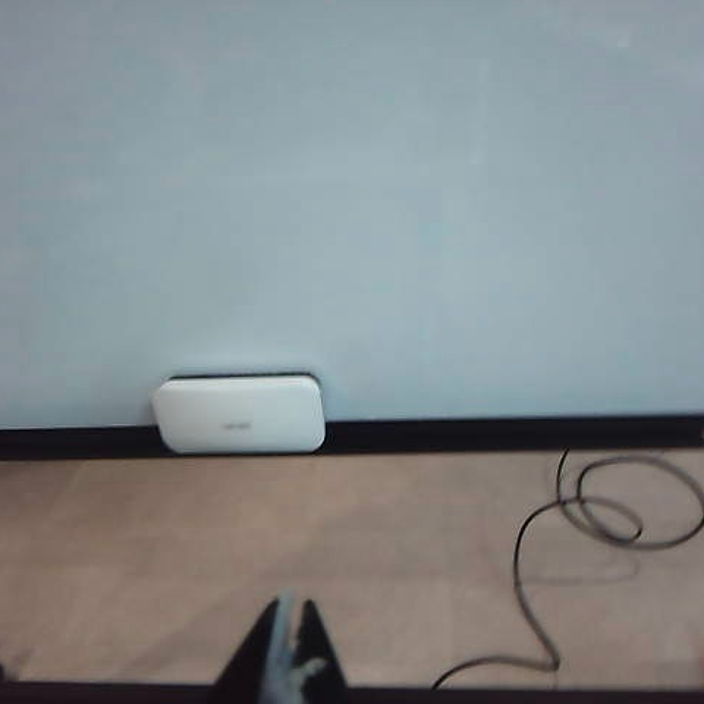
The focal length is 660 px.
Distance of the whiteboard at column 462, row 209 from the gripper fingertips? Reply in plain English. Answer: roughly 0.374 metres
